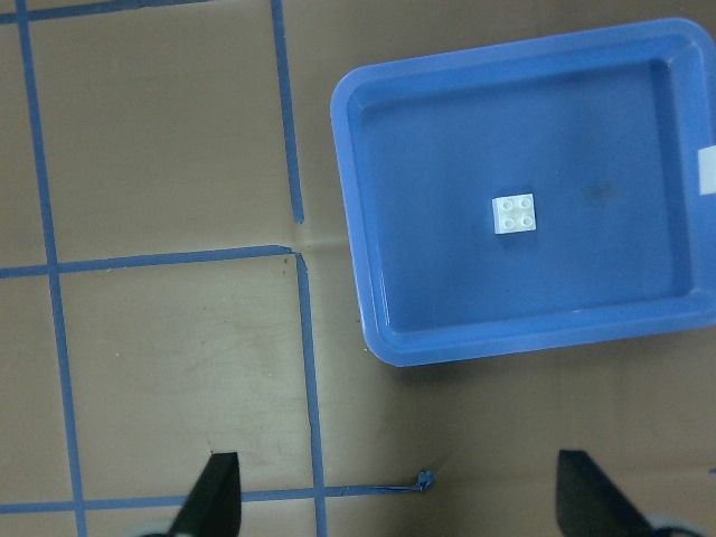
**Question:** Depth reading at the surface at (120,73) in inches?
**Answer:** 19.1 inches

**Question:** Does the gap between the lens and the surface at (691,60) exceed 41 inches?
**Answer:** nope

**Question:** the depth at the surface at (320,266) in inches?
**Answer:** 19.3 inches

**Question:** Along the viewing direction, how far away is the surface at (317,346) in inches?
**Answer:** 19.5 inches

**Question:** I'd like to know the distance between the surface at (437,235) and the surface at (320,266). Use inches.
**Answer:** 4.5 inches

